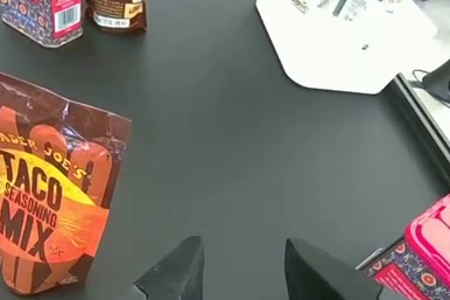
Input: In which direction and by how much should the end effector translate sideways to align with the Taco Seasoning Mix sachet near <35, 199>?
(A) left: 9 cm (B) right: 9 cm
Output: (A) left: 9 cm
